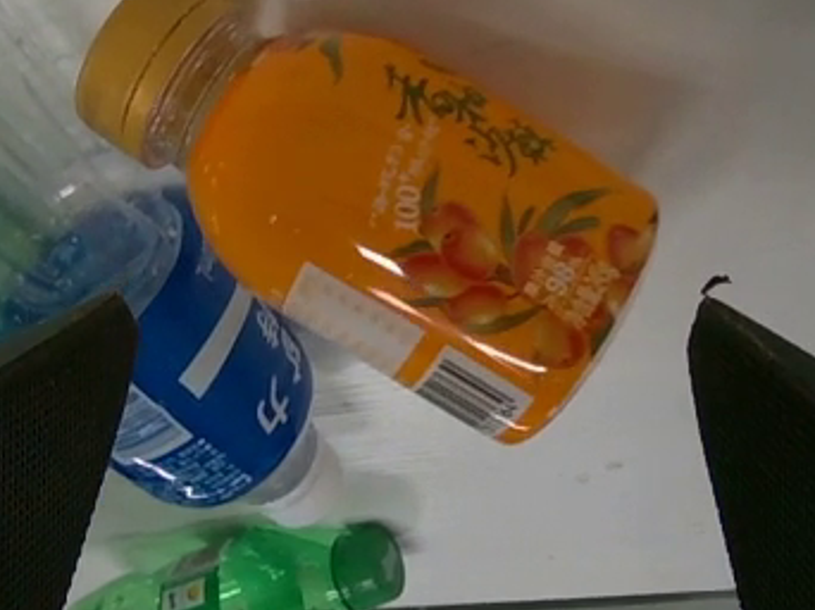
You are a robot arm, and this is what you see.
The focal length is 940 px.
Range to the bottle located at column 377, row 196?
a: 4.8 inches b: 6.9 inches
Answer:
b
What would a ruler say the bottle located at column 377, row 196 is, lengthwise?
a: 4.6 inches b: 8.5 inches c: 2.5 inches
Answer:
a
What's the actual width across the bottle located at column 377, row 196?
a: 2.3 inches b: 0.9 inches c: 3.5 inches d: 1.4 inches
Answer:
a
